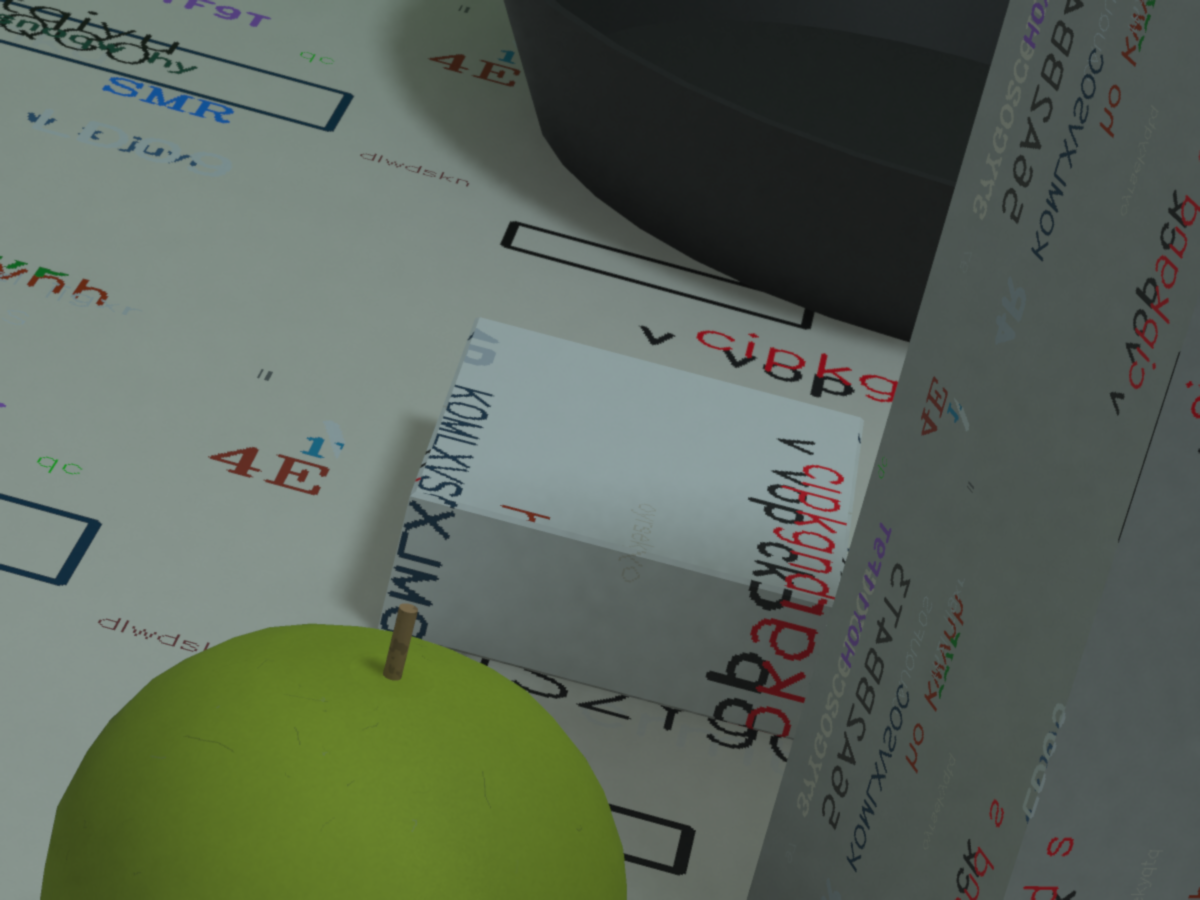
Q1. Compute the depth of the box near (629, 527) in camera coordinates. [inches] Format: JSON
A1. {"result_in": 27.7}

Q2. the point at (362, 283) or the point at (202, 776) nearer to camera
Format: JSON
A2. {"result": "point at (202, 776)"}

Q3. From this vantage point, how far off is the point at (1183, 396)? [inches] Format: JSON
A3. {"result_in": 21.4}

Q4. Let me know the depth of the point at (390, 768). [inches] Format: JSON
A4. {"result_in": 20.7}

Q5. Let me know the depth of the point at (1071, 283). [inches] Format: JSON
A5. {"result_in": 22.3}

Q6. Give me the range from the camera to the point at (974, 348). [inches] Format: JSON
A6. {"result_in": 23.3}

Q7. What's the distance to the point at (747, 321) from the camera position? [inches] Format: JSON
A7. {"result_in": 34.3}

